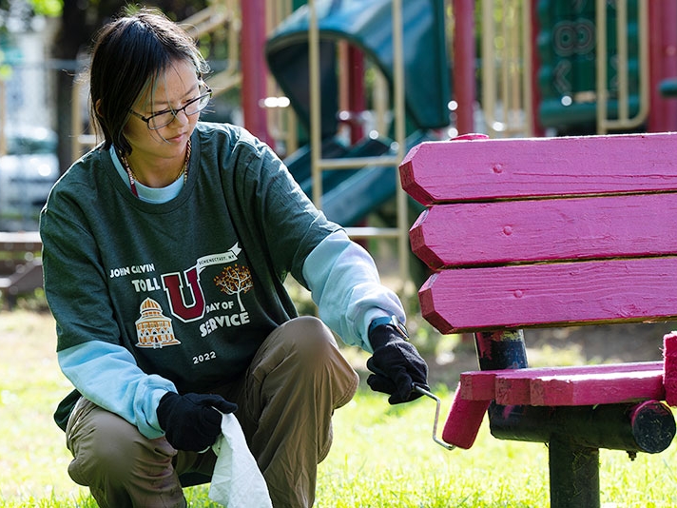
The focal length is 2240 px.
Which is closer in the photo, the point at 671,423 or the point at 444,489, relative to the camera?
the point at 671,423

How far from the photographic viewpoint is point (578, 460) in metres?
4.87

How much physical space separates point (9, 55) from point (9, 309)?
58.2 m

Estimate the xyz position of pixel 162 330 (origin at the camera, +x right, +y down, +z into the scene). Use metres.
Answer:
(-0.40, 0.17, 5.08)

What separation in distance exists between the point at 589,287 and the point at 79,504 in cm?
173

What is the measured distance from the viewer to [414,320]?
1361 cm

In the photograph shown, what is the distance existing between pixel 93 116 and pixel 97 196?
8.2 inches

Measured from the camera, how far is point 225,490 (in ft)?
14.7

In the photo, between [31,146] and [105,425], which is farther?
[31,146]

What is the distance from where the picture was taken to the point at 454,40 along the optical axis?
1202 centimetres

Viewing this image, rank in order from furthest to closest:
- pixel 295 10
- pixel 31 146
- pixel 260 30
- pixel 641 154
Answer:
pixel 31 146 > pixel 295 10 > pixel 260 30 > pixel 641 154

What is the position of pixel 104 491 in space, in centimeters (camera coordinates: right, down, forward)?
(-50, 51, 479)

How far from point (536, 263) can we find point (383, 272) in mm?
18052

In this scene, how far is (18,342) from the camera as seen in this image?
13796mm

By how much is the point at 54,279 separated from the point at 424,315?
0.83 metres

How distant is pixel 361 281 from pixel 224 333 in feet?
1.90

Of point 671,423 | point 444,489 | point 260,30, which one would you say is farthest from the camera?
point 260,30

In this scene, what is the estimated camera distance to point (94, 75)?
5.03m

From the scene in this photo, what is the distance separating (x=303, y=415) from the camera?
492 centimetres

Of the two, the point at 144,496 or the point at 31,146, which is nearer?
the point at 144,496

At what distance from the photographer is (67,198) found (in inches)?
199

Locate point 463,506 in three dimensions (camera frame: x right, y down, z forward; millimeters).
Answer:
(327, 661, 5867)

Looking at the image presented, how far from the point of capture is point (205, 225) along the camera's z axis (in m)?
5.21
